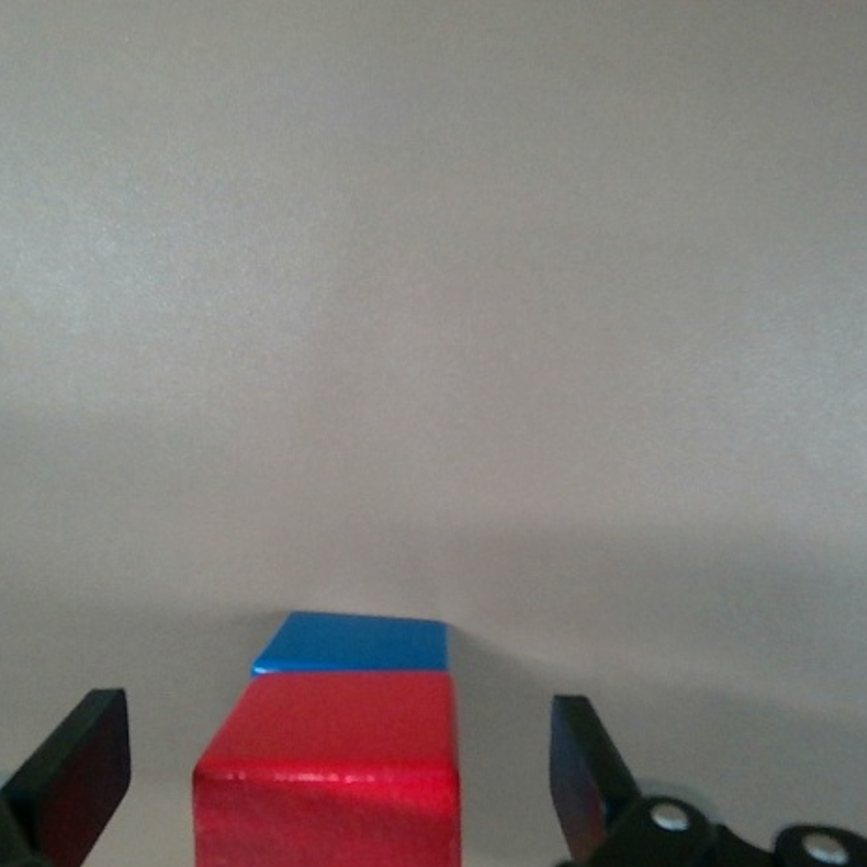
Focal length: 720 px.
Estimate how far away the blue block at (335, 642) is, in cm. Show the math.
Actual size ≈ 5.4 cm
Opposite edges: (266, 644), (449, 639)
Size in pixels = √((449 - 266)² + (644 - 639)²) = 183 px
Distance = focal length · actual size / size in pixels = 720 · 5.4 / 183 = 21.2 cm
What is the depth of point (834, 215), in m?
0.216
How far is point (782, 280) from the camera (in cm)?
21.8
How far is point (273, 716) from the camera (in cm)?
15.7
